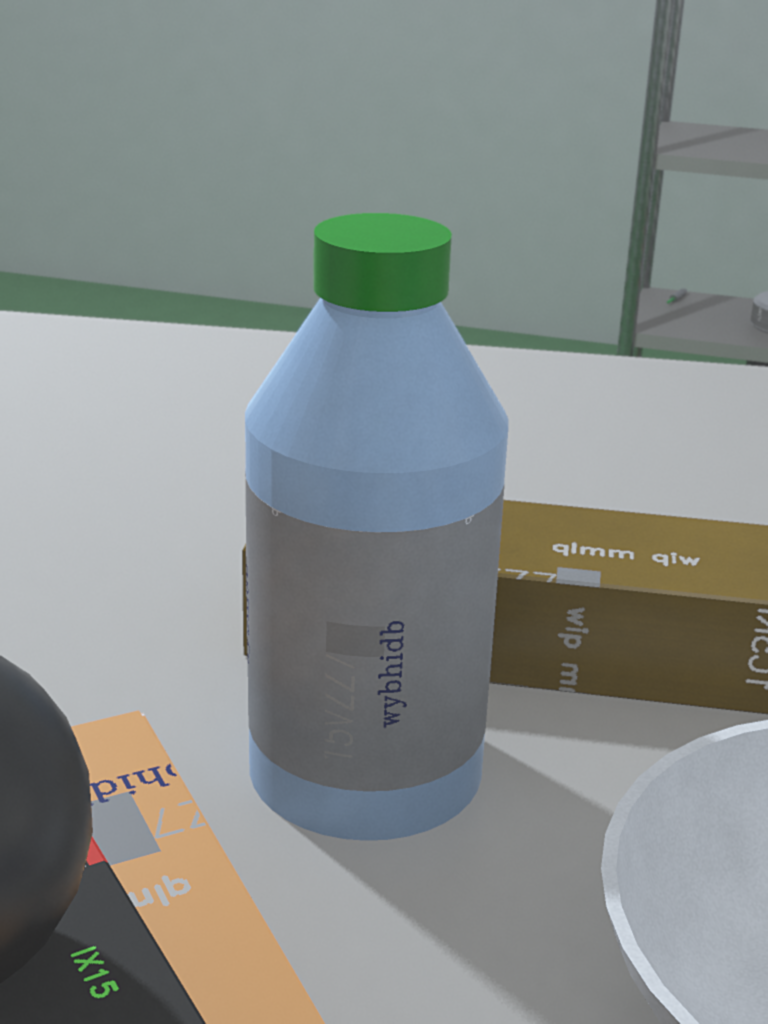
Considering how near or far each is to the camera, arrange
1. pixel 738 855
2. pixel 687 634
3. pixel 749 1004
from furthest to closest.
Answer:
pixel 687 634 → pixel 738 855 → pixel 749 1004

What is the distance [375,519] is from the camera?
317mm

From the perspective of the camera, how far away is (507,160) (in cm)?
296.0

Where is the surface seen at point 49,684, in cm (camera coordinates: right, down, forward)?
(-9.4, 4.8, 41.3)

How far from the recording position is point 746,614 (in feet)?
1.30

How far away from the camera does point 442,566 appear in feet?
1.07

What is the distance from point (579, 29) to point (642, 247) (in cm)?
123.1

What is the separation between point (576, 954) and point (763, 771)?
62 millimetres

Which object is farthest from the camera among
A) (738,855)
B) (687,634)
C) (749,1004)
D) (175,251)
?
(175,251)

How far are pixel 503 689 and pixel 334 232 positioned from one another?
156 mm

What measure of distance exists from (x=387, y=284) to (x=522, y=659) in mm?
143

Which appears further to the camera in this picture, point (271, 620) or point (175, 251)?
point (175, 251)

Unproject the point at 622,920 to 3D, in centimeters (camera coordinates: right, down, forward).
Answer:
(4.6, 7.9, 28.4)

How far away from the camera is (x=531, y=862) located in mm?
352

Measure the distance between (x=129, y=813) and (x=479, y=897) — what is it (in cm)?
8.4

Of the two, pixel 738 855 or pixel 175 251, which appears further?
pixel 175 251

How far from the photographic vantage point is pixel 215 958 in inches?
10.99

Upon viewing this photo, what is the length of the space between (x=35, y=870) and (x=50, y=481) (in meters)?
0.34

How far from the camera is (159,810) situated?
0.32m

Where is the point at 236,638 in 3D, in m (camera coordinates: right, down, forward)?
(-0.044, 0.038, 0.437)

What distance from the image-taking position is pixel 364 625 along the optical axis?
329 millimetres

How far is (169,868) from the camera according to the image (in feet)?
0.99

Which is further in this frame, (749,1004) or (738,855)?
(738,855)
